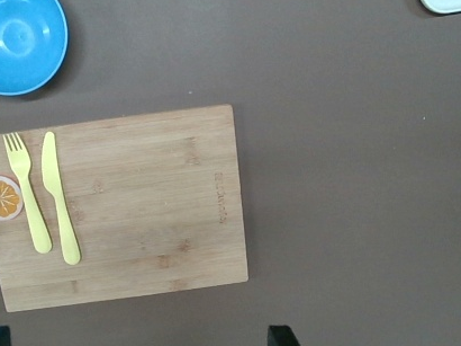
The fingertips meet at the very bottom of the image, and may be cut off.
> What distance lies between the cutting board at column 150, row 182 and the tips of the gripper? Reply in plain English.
It measures 39.3 centimetres.
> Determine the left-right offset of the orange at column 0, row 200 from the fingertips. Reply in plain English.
From here, 20.1 centimetres to the left.
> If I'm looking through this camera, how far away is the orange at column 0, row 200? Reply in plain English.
I'd say 54.8 centimetres.
